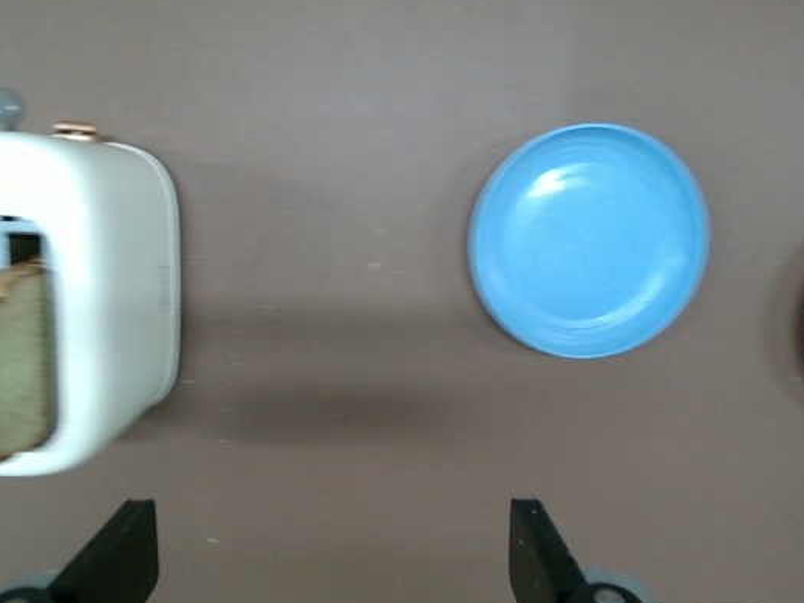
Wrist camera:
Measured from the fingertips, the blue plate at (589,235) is 0.419 m away.
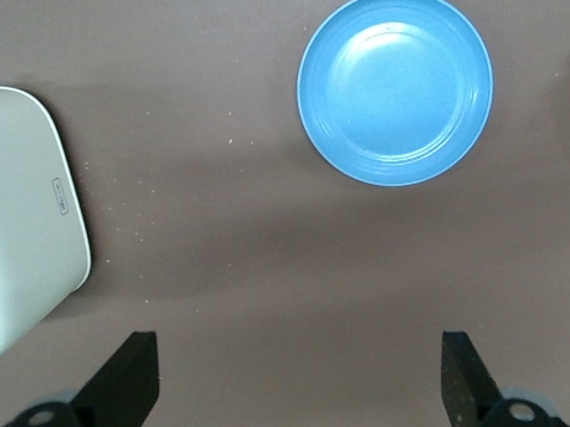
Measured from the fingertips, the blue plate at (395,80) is 0.374 m away.
